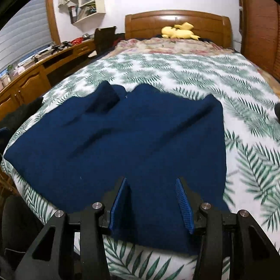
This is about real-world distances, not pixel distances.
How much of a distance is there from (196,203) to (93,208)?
67 millimetres

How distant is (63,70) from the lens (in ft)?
4.343

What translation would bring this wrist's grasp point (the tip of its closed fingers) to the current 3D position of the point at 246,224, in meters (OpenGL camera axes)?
(0.048, -0.006, 0.080)

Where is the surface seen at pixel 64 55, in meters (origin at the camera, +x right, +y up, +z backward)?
(-0.992, 1.073, -1.248)

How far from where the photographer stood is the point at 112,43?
1486mm

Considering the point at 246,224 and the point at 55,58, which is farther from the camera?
the point at 55,58

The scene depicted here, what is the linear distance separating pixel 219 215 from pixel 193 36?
1827mm

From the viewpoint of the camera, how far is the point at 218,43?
114.0 centimetres

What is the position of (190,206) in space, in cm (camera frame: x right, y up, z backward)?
(3.2, -4.3, -7.3)

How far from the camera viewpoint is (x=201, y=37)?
3.830 ft

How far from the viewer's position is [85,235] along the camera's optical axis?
51 mm

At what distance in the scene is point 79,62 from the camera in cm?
150.3

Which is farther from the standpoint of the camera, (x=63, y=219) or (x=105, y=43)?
(x=105, y=43)

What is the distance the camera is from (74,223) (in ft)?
0.205

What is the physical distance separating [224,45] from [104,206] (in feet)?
6.646

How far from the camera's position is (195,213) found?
67 mm

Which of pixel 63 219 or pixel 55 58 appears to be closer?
pixel 63 219

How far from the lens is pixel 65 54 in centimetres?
124.6

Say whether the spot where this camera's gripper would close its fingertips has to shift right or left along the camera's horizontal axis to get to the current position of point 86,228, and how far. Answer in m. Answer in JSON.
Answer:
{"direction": "left", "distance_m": 0.044}

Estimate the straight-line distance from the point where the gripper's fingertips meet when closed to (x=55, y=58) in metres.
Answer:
1.797

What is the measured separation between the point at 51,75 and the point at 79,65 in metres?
0.414

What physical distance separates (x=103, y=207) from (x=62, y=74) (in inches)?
71.71

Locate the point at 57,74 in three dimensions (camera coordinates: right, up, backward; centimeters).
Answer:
(-103.3, 81.4, -125.8)

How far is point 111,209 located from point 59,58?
183.8 cm

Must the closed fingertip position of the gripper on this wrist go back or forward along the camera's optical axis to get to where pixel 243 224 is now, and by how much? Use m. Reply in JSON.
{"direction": "back", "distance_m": 0.079}
